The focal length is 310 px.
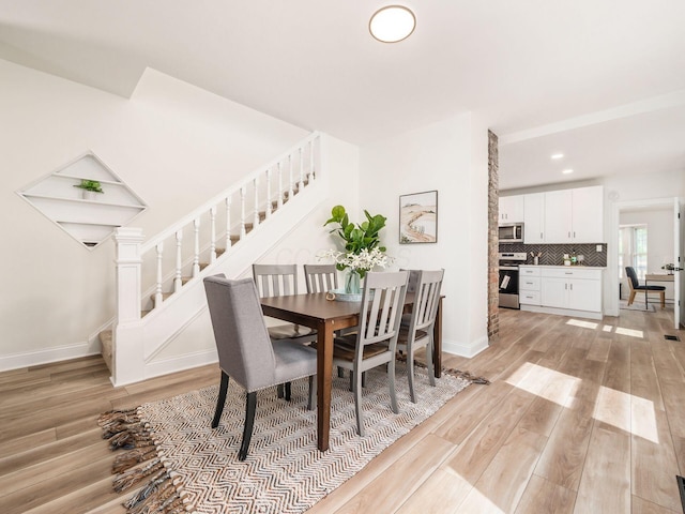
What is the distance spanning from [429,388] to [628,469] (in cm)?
123

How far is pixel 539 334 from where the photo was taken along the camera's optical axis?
4398mm

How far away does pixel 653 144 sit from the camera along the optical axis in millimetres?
4164

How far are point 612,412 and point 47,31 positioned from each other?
5020mm

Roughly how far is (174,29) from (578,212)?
6894 mm

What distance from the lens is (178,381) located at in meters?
2.62

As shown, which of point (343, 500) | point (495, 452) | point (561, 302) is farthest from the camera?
point (561, 302)

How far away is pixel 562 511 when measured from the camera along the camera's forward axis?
52.1 inches

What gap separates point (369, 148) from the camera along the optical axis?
464 cm

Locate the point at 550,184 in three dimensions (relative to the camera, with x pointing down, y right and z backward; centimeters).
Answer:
(-154, 445, -657)

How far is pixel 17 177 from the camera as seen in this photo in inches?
113

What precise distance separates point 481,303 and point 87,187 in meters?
4.53

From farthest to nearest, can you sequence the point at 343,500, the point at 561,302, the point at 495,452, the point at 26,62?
the point at 561,302, the point at 26,62, the point at 495,452, the point at 343,500

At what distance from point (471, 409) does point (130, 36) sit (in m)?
3.81

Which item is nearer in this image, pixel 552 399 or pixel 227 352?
pixel 227 352

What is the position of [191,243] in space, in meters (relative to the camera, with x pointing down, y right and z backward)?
(-0.17, -1.92, -3.90)

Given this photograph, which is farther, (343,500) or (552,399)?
(552,399)

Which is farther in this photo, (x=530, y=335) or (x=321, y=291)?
(x=530, y=335)

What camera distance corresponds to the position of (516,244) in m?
6.98

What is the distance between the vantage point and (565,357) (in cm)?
342

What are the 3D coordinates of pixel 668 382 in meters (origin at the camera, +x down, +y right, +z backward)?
(1.11, 2.86, -2.70)

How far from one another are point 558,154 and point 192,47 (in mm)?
4983

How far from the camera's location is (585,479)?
1521 mm
